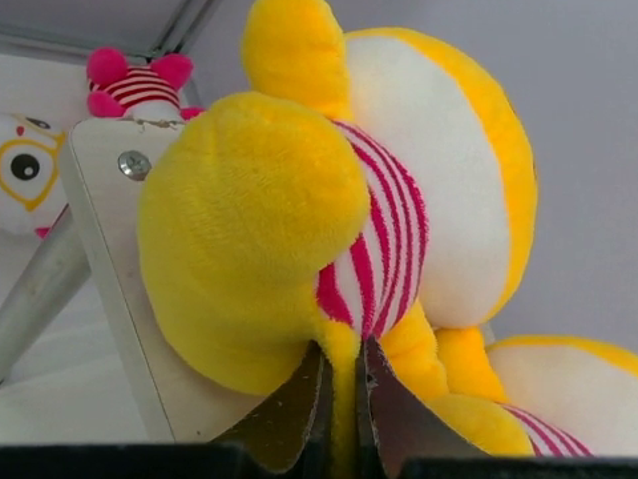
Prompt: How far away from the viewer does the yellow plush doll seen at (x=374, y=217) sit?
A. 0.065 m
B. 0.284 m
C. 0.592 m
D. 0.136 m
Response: D

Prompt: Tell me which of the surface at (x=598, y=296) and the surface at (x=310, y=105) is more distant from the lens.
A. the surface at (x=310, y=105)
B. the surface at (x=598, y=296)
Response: B

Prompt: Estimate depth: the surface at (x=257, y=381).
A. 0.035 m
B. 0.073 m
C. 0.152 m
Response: C

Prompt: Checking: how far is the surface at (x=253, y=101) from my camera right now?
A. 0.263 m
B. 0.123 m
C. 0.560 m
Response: B

